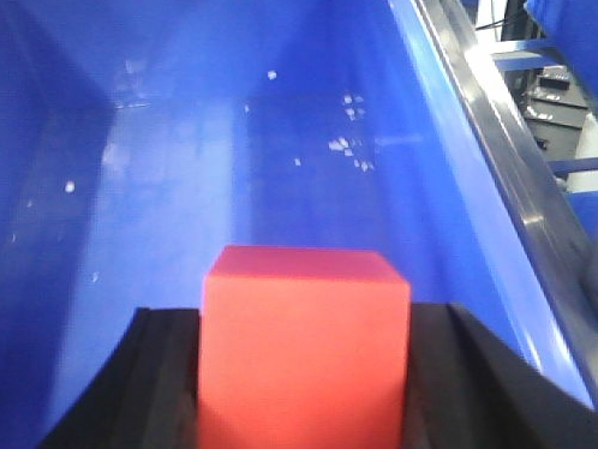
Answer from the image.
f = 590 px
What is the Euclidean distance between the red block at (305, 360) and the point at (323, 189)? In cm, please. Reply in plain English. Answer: Straight-line distance, the red block at (305, 360) to the point at (323, 189): 42.1 cm.
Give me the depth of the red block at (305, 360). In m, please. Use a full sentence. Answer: From the lens, the red block at (305, 360) is about 0.099 m away.
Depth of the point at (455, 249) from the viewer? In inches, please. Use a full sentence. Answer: From where the picture was taken, the point at (455, 249) is about 11.7 in away.
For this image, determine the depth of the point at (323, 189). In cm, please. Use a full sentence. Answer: The camera is separated from the point at (323, 189) by 51.6 cm.
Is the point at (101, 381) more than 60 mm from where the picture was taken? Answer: Yes.
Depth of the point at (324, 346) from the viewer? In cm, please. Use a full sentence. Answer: The point at (324, 346) sits 9.9 cm from the camera.
